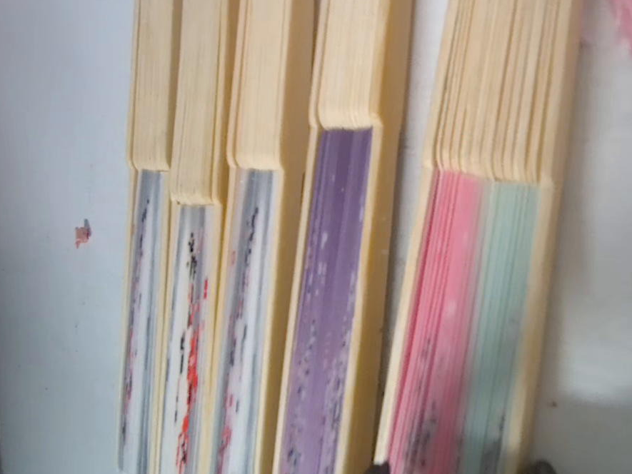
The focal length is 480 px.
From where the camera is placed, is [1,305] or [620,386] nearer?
[620,386]

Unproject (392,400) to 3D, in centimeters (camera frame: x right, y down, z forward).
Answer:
(1.8, 3.5, 11.1)

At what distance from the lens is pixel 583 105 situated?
8.1 cm

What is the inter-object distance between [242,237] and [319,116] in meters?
0.046

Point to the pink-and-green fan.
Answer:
[482, 310]

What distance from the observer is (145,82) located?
198 millimetres

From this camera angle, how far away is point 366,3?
0.374ft

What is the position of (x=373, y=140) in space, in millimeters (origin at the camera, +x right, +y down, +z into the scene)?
(14, -21, 113)

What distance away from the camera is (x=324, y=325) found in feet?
0.414

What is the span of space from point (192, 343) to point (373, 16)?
113 mm

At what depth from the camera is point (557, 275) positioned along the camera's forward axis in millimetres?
85

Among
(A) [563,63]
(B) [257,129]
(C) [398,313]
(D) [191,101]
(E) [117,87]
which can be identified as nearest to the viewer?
(A) [563,63]

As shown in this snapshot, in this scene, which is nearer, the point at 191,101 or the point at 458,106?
the point at 458,106

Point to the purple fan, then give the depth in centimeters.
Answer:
(323, 310), 12.6 centimeters

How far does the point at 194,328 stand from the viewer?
0.175 meters

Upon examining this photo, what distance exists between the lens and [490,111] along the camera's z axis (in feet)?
0.291

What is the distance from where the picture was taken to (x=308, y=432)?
13.0 centimetres

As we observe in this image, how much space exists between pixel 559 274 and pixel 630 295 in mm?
14

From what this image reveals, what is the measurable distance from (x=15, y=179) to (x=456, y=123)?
316 millimetres
